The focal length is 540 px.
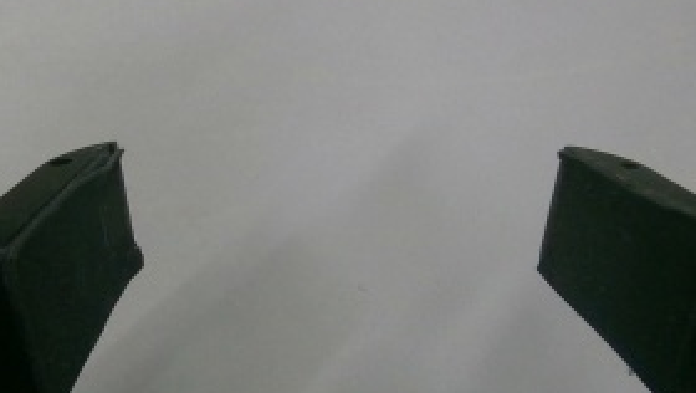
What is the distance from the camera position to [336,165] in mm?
150

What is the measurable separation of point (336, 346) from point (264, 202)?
0.042 metres

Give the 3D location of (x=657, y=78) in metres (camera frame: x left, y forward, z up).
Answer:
(-0.101, 0.187, 0.039)

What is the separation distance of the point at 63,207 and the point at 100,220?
0.011m

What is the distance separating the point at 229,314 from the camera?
127mm

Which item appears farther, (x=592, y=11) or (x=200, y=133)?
(x=592, y=11)

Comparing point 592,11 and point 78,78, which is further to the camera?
point 592,11

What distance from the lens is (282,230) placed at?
0.457 ft

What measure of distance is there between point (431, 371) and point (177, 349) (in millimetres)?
61

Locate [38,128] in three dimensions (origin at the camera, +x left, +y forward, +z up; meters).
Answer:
(0.082, 0.137, 0.018)

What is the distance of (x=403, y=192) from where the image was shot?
0.151 meters

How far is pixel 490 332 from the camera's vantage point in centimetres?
13.9

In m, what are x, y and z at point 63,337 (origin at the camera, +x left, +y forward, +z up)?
(0.041, 0.074, -0.020)

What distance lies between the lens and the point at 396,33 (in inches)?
6.82

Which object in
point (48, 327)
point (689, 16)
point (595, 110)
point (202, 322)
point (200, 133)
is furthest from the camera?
point (689, 16)

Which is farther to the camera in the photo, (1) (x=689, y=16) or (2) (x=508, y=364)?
(1) (x=689, y=16)

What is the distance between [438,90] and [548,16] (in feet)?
0.174

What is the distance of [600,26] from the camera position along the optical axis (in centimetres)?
19.1

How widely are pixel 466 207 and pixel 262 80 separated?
0.224 feet

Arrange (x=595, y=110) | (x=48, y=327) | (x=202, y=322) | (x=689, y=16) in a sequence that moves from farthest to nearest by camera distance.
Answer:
(x=689, y=16), (x=595, y=110), (x=202, y=322), (x=48, y=327)

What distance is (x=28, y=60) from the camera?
145mm

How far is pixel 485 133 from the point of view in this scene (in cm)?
16.4
